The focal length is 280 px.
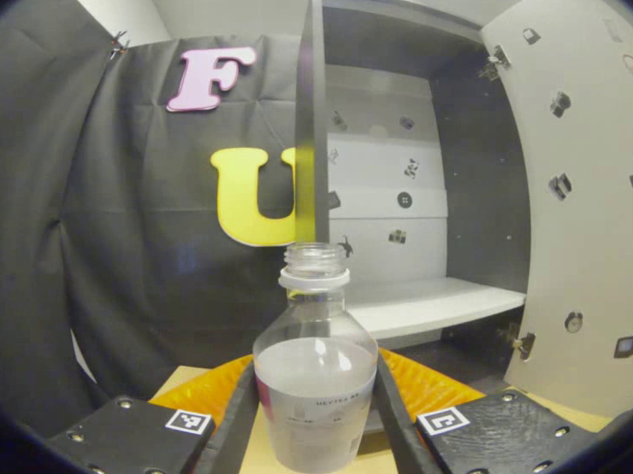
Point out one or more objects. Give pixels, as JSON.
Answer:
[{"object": "pale cabinet door", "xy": [612, 206]}]

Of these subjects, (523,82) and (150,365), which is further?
(150,365)

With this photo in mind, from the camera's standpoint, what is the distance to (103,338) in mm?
631

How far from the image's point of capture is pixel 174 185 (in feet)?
2.402

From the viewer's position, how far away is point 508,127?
0.403 meters

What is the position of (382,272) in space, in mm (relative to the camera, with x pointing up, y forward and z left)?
(-99, 650, -162)

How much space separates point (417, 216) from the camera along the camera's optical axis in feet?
2.164

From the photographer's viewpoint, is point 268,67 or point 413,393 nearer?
point 413,393

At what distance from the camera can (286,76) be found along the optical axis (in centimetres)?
84.9

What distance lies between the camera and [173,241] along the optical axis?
2.370ft

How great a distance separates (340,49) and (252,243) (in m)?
0.641

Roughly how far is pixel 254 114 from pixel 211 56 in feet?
1.287

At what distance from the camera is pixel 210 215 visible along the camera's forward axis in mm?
747

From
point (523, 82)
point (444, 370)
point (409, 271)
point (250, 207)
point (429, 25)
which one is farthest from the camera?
point (250, 207)

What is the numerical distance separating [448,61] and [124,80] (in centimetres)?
113.5

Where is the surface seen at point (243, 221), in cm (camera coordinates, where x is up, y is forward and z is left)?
(4.8, 75.6, 20.8)

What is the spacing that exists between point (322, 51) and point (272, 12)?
7.523ft

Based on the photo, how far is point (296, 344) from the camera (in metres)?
0.108
